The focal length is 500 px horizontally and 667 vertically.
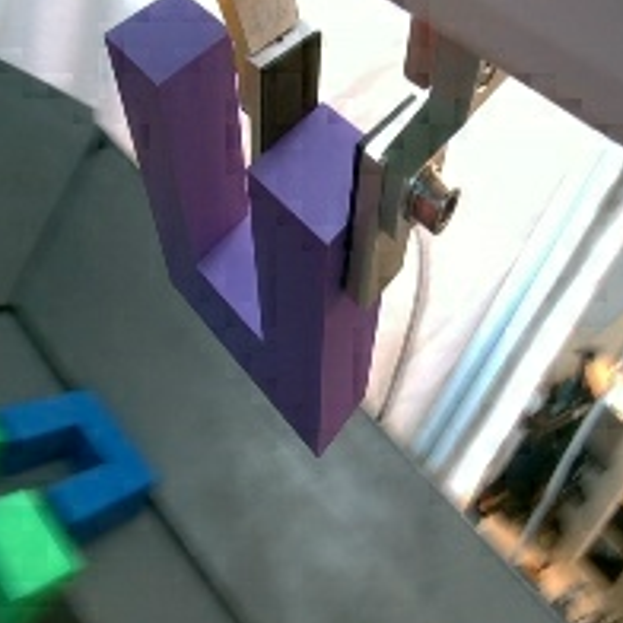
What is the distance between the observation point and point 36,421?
0.395m

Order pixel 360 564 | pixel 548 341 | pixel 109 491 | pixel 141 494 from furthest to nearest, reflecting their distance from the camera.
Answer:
pixel 548 341 → pixel 360 564 → pixel 141 494 → pixel 109 491

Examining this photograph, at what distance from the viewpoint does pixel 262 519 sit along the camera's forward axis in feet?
1.509

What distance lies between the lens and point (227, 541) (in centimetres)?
44.8

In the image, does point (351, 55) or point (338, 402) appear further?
point (351, 55)

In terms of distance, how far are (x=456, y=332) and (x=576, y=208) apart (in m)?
0.151

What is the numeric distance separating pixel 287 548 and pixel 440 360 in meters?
0.237

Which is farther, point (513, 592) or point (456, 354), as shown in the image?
point (456, 354)

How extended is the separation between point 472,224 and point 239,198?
0.418 meters

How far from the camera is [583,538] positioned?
2.666 m

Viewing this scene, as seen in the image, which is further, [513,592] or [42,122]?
[42,122]

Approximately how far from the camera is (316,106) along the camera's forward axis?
0.478 ft

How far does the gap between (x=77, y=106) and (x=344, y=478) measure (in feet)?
1.563

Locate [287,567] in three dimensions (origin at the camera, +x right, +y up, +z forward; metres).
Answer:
(-0.022, -0.174, 0.444)

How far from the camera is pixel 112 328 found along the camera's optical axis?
52.7 centimetres

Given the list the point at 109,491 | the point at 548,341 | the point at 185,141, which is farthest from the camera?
the point at 548,341

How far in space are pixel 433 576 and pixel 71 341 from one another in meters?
0.405

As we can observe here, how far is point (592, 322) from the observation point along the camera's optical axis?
2466 mm

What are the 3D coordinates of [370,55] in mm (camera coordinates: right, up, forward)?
(69, 226, 596)

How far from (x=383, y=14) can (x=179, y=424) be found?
42.1 cm

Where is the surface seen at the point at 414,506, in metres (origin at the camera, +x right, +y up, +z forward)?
(0.100, -0.143, 0.484)

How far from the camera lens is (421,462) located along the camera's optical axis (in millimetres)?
544

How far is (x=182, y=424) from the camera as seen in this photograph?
0.491 meters
